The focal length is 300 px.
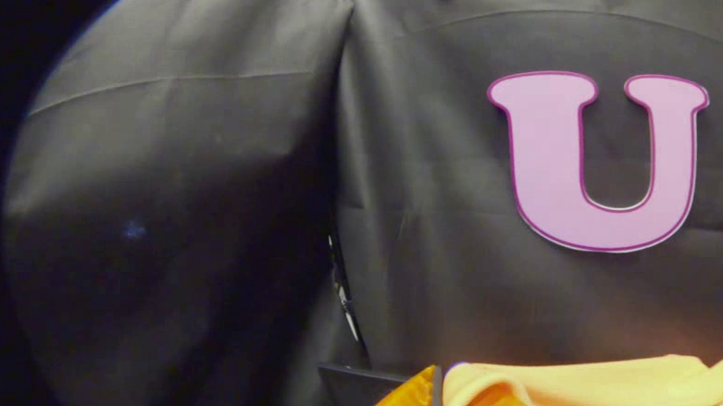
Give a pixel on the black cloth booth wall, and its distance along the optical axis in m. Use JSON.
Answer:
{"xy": [224, 179], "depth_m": 0.312}

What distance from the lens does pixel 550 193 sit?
1.156 ft

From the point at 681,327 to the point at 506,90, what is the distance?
499 millimetres

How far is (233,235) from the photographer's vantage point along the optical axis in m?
0.325

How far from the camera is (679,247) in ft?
0.761

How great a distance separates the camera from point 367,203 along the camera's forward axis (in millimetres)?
430

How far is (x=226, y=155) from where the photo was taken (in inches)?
12.22

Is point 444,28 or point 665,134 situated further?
point 444,28

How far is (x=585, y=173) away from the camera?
31.9 centimetres

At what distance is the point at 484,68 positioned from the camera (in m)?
0.376

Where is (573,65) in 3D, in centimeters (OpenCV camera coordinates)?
(26.2, -23.7, 30.2)

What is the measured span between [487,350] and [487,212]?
26.6cm

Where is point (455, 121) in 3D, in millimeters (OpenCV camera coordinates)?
(127, -138, 410)

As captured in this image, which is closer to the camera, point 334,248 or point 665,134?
point 665,134

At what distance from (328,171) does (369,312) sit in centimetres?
26.0

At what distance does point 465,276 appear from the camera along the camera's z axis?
0.427 meters

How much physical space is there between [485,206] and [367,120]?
8.77 inches

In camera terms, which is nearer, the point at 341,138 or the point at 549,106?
the point at 549,106
